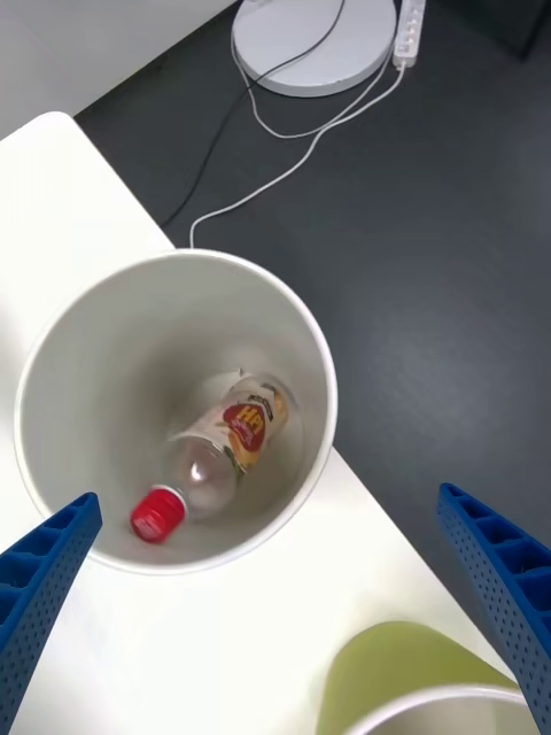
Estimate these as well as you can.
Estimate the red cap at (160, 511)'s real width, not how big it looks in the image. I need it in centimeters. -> That'd be about 3.6 cm.
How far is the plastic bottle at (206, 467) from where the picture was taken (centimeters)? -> Estimated at 31.9 cm.
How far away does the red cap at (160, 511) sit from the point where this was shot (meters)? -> Depth: 0.296 m.
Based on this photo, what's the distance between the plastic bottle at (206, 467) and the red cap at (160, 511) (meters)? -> approx 0.043 m
